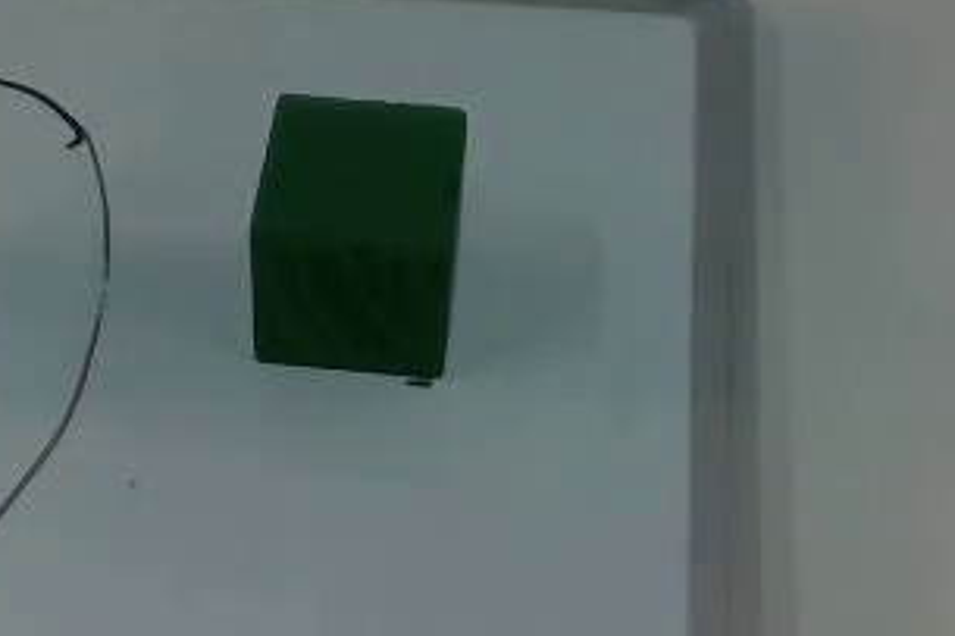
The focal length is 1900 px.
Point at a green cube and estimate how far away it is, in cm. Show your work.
Location: (364, 180)
Endpoints: (341, 367), (367, 102)
Size in the image = √((367 − 341)² + (367 − 102)²) = 266 px
Physical size ≈ 6.7 cm
Depth = focal length × physical size / size in the image = 1900 × 6.7 / 266 = 47.9 cm
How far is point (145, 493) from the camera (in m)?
0.463
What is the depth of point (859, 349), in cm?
49.6
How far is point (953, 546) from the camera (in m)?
0.455
